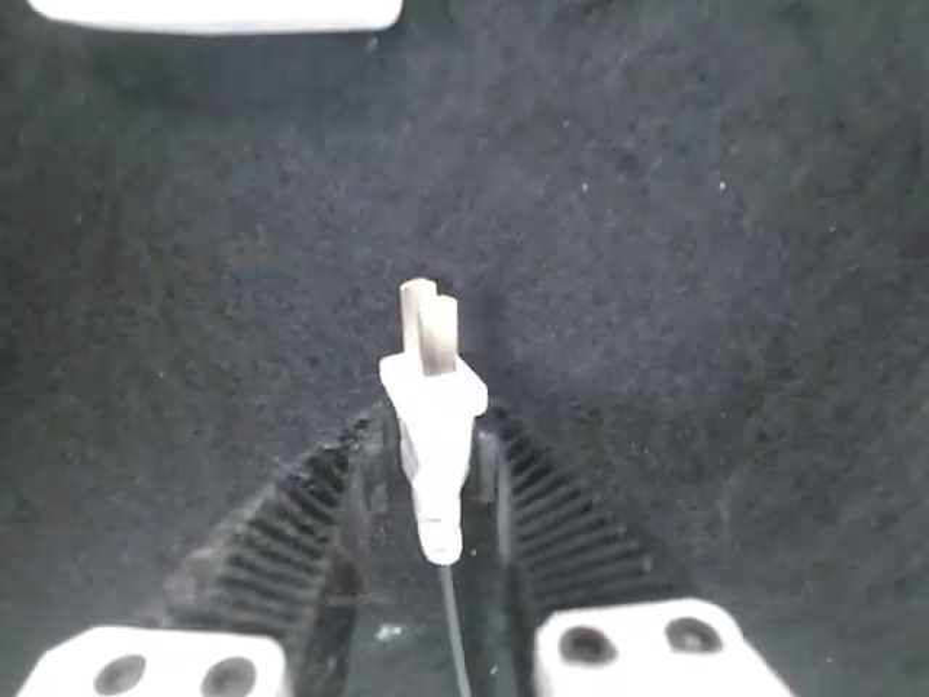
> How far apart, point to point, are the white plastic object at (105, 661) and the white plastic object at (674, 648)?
Around 62 millimeters.
